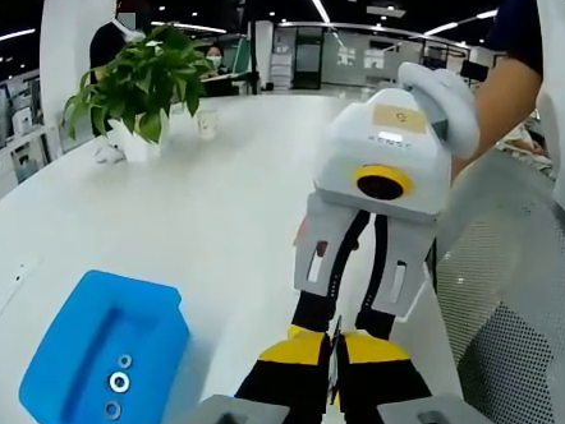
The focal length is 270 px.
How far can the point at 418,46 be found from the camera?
15.153 feet

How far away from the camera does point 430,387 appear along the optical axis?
16.2cm

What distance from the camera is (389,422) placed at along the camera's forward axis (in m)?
0.045

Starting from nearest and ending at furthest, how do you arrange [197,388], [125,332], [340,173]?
1. [340,173]
2. [197,388]
3. [125,332]

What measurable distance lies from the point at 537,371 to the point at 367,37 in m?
6.339

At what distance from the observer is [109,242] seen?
13.86 inches

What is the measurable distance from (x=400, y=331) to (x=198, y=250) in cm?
25.4

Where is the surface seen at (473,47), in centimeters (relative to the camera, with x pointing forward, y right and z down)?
(419.3, 419.6, -389.7)

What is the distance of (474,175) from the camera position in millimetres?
272

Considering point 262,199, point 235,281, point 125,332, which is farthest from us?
point 262,199

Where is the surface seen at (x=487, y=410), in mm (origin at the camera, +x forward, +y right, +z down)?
(133, 166, 178)

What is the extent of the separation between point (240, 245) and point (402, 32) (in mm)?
6341

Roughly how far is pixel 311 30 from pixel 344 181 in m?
6.309

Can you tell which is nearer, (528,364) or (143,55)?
(528,364)

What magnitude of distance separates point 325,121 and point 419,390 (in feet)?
3.190

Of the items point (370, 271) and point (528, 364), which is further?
point (370, 271)

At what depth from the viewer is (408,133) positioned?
0.104 meters

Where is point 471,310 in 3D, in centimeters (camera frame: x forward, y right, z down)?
(22.0, 19.5, 10.8)

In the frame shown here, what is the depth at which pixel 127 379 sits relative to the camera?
172 mm

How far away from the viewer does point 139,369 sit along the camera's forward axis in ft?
0.477

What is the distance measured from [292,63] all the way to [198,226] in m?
6.168

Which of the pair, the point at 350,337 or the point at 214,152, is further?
the point at 214,152

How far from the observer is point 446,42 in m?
4.407
